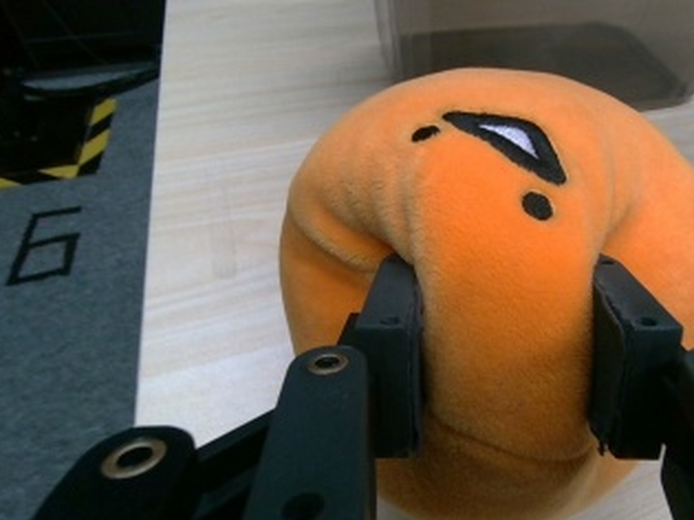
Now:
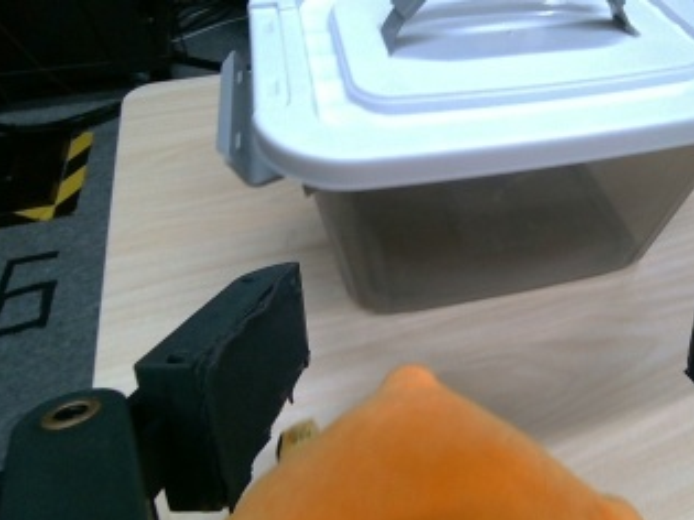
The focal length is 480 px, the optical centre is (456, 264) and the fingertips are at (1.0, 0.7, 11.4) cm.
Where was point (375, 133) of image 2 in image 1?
out of view
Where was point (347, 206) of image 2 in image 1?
out of view
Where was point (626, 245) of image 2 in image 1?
[673, 84]
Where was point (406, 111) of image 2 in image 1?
out of view
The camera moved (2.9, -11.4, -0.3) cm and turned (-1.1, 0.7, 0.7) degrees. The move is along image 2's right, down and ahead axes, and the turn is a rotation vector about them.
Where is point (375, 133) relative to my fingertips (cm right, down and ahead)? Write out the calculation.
Match in image 1: out of view, so can't triangulate
Depth ≈ 17.0 cm
Right of the camera = (x - centre x) * depth / focal length = (375 - 456) * 17.0 / 480 = -2.9 cm
Down from the camera = (y - centre y) * depth / focal length = (133 - 264) * 17.0 / 480 = -4.6 cm
From the fingertips = (right, down, depth) - fingertips = (-2.9, -4.6, 17.0) - (1.0, 0.7, 11.4) = (-3.9, -5.3, 5.6) cm
Is that point where the fingertips would close? no
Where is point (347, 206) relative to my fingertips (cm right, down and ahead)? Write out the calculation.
Match in image 1: out of view, so can't triangulate
Depth ≈ 20.1 cm
Right of the camera = (x - centre x) * depth / focal length = (347 - 456) * 20.1 / 480 = -4.6 cm
Down from the camera = (y - centre y) * depth / focal length = (206 - 264) * 20.1 / 480 = -2.4 cm
From the fingertips = (right, down, depth) - fingertips = (-4.6, -2.4, 20.1) - (1.0, 0.7, 11.4) = (-5.6, -3.1, 8.7) cm
Is that point where the fingertips would close? no
